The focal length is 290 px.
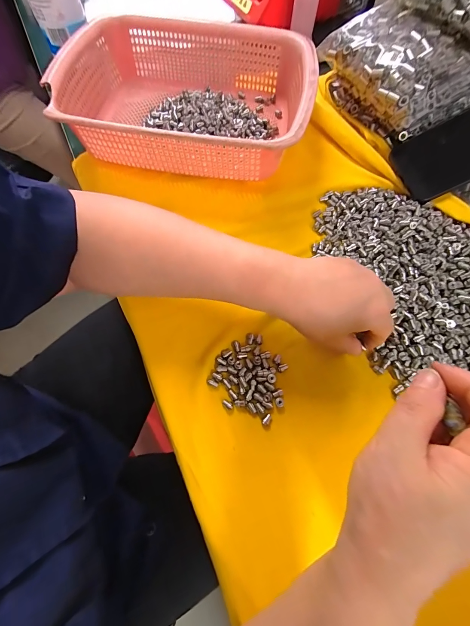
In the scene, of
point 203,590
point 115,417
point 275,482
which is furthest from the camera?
point 115,417

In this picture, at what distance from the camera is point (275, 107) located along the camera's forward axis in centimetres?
41.1

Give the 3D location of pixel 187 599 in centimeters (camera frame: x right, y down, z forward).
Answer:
(-6.1, 36.3, 36.6)

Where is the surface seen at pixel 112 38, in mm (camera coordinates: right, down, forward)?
(-164, -366, 386)

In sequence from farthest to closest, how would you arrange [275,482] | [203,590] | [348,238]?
1. [203,590]
2. [348,238]
3. [275,482]

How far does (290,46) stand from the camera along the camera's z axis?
1.225 feet

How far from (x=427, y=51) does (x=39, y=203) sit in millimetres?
406

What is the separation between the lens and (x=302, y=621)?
15.2 centimetres

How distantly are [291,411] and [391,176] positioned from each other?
308 mm

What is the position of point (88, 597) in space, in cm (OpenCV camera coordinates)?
(-9.9, 19.2, 19.5)

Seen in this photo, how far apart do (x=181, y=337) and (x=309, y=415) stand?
0.464ft

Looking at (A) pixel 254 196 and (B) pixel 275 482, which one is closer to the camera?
(B) pixel 275 482

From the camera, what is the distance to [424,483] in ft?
0.431

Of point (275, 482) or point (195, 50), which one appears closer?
point (275, 482)

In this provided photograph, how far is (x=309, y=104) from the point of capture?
303mm

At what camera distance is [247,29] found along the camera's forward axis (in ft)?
1.218

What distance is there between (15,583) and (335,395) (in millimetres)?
255

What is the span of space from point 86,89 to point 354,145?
35.4 cm

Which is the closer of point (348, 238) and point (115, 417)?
point (348, 238)

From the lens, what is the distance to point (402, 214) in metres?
0.329

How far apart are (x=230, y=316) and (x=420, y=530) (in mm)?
212

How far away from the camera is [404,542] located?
129 millimetres

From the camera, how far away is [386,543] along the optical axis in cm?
13.2
